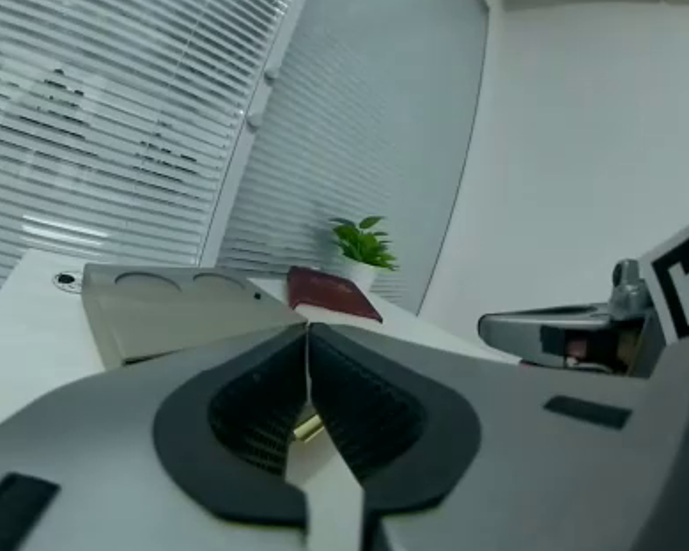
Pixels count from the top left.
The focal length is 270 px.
nearest to cam (pixel (225, 271)|pixel (518, 121)) - Pixel (225, 271)
depth of pixel (424, 52) - 73 centimetres
pixel (62, 245) camera distance - 30 centimetres
